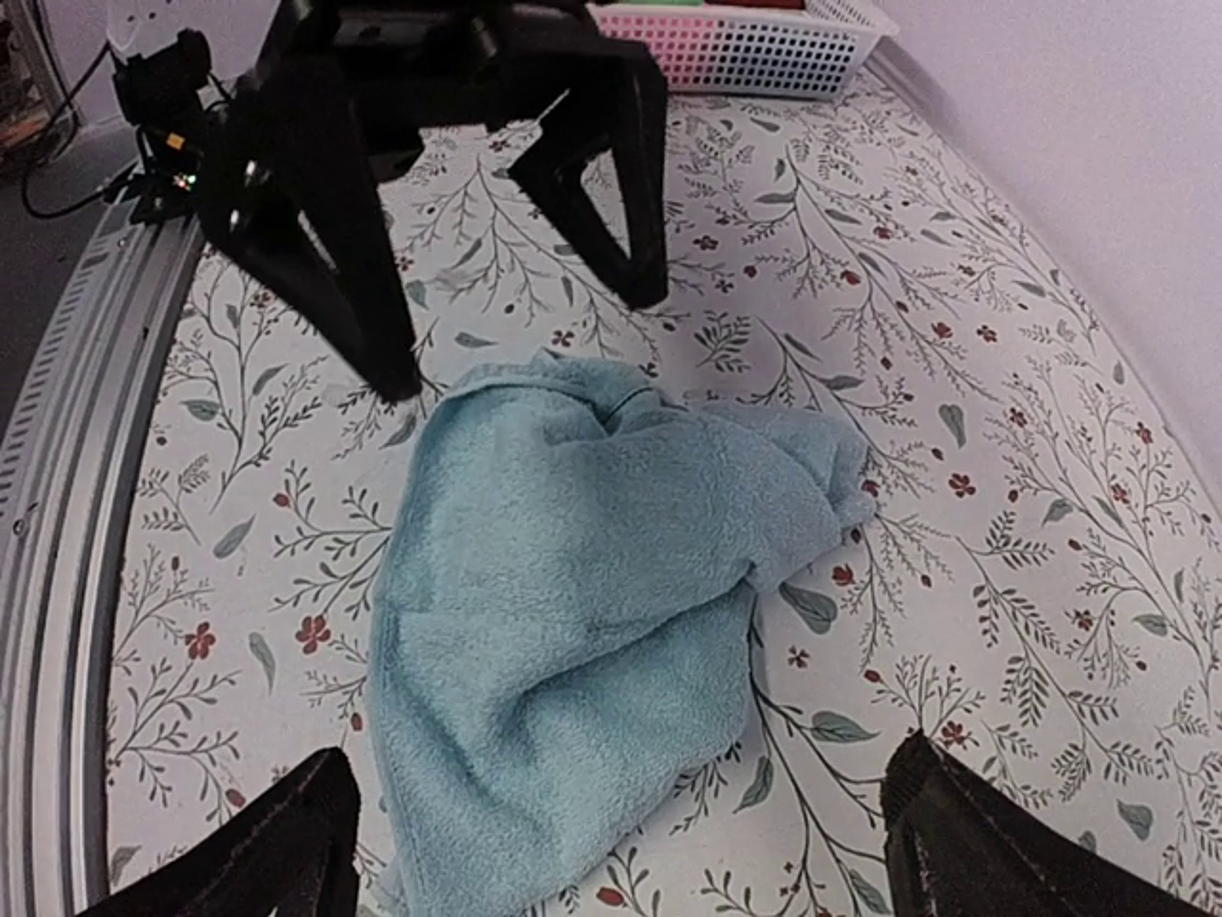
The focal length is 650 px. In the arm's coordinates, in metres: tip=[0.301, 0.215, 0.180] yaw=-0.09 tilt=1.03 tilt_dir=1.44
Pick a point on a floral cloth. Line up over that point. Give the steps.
Floral cloth: at (1024, 612)
Spot straight below the gripper: (597, 818)
Offset right in the picture ≈ 0.227 m
Offset up in the picture ≈ 0.080 m
Picture right, in the arm's axes = (cos(yaw), sin(yaw)) = (cos(-0.09), sin(-0.09)) = (0.996, -0.090)
Picture up, in the arm's axes = (-sin(yaw), cos(yaw)) = (0.090, 0.996)
Move = offset right × picture right + offset up × picture up = 0.227 × (0.996, -0.090) + 0.080 × (0.090, 0.996) = (0.233, 0.059) m
Goal = tip + move = (0.301, 0.215) + (0.233, 0.059) = (0.534, 0.274) m
Length of the move = √(0.233² + 0.059²) = 0.240 m
Already lined up (within 0.02 m)? 0.240 ≥ 0.02, so no
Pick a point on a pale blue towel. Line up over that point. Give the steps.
Pale blue towel: at (592, 533)
Spot straight below the gripper: (597, 818)
Offset right in the picture ≈ -0.003 m
Offset up in the picture ≈ 0.097 m
Picture right, in the arm's axes = (cos(yaw), sin(yaw)) = (cos(-0.09), sin(-0.09)) = (0.996, -0.090)
Picture up, in the arm's axes = (-sin(yaw), cos(yaw)) = (0.090, 0.996)
Move = offset right × picture right + offset up × picture up = -0.003 × (0.996, -0.090) + 0.097 × (0.090, 0.996) = (0.006, 0.097) m
Goal = tip + move = (0.301, 0.215) + (0.006, 0.097) = (0.307, 0.312) m
Length of the move = √(0.006² + 0.097²) = 0.097 m
Already lined up (within 0.02 m)? 0.097 ≥ 0.02, so no
